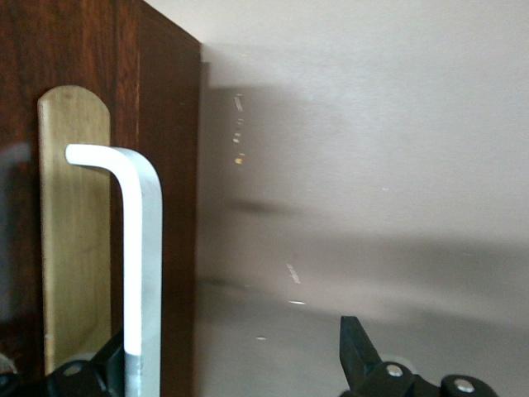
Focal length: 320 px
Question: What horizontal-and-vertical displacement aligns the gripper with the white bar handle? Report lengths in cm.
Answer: Getting the TCP in line with the white bar handle takes 3.7 cm left and 7.6 cm up.

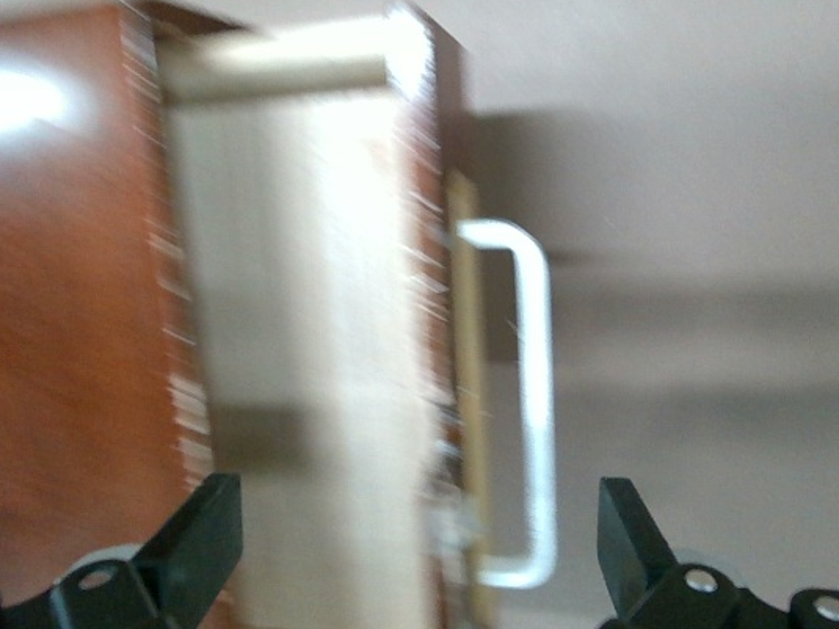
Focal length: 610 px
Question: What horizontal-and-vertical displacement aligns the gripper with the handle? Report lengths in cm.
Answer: Getting the TCP in line with the handle takes 3.9 cm right and 8.6 cm down.

